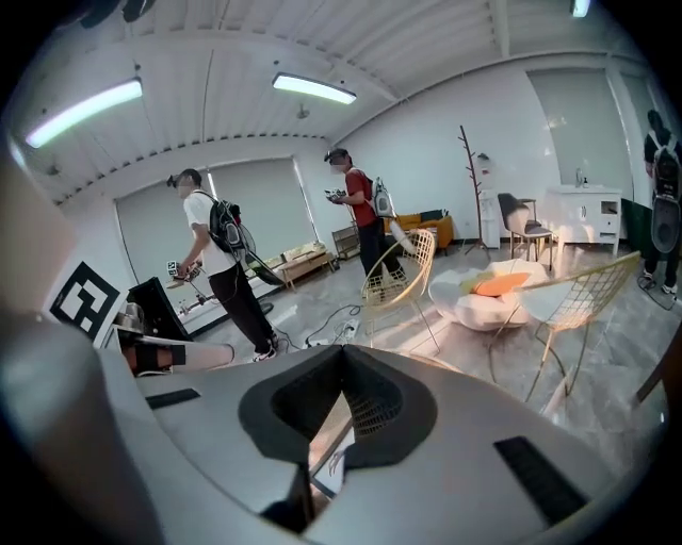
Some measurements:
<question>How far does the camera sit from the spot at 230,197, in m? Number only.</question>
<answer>2.46</answer>
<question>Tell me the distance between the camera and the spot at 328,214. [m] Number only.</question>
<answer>3.66</answer>
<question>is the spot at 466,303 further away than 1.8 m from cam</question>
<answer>no</answer>
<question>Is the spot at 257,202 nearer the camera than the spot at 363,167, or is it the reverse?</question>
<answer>spot at 257,202</answer>
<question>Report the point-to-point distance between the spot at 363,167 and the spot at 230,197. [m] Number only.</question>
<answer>2.77</answer>
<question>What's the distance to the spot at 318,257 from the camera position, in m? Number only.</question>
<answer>2.81</answer>
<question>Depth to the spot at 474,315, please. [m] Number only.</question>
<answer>0.72</answer>
